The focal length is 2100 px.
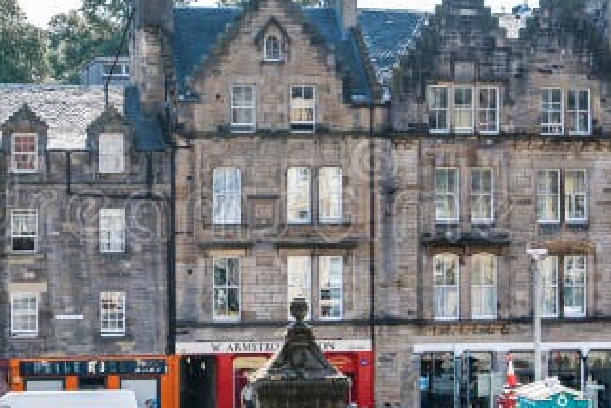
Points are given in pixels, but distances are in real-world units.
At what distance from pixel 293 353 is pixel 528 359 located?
927 inches

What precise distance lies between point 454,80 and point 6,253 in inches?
536

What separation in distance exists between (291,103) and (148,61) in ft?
14.0

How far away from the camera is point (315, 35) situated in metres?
59.1

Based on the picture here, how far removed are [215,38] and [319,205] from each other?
5.87 meters

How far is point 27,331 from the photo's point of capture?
5814 centimetres

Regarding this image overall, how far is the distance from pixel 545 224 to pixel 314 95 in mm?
7682

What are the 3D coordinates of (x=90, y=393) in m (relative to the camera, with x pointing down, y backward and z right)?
(4.52, -49.86, -5.13)

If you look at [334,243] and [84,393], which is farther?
[334,243]

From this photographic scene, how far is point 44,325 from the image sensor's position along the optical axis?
58.1 m

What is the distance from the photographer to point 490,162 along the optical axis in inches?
2363

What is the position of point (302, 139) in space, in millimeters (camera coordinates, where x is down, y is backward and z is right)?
(-1813, -58878, -81)

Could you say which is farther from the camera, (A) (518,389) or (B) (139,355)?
(B) (139,355)

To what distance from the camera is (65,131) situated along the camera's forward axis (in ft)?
195

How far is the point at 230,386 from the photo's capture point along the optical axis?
58.3 meters

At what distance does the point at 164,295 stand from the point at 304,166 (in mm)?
5347

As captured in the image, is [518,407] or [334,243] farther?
[334,243]

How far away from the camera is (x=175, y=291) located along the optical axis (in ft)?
191

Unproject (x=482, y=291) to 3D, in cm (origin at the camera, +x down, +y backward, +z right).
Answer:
(248, -5969, 504)

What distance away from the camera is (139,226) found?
58.4m

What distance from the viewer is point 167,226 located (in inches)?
2298
